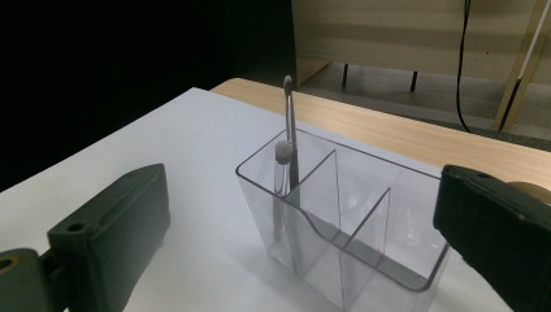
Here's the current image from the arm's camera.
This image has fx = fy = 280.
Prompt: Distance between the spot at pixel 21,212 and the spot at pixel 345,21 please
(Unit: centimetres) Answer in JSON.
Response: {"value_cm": 143.6}

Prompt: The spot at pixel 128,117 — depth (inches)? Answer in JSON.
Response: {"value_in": 32.3}

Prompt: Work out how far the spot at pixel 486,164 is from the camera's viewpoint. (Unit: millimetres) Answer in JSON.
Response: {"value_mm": 306}

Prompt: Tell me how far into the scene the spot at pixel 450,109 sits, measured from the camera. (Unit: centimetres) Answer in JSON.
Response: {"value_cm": 145.6}

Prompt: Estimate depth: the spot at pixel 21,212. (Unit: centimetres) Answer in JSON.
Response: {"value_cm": 36.7}

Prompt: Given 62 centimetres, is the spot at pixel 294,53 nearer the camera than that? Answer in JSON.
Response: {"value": false}

